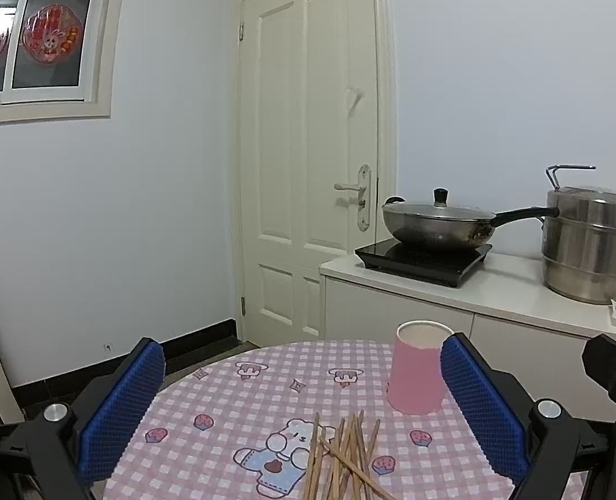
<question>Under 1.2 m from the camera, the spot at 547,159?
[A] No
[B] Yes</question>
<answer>B</answer>
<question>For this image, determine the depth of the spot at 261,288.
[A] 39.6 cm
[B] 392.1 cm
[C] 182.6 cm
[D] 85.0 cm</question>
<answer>C</answer>
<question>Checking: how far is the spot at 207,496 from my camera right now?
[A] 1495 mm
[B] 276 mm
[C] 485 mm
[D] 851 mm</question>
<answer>B</answer>
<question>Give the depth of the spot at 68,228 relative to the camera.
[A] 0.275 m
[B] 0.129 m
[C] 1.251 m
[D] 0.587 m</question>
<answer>C</answer>
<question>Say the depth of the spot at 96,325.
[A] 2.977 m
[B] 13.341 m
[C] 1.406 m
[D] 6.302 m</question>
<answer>C</answer>
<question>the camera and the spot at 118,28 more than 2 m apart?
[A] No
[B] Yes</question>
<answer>A</answer>
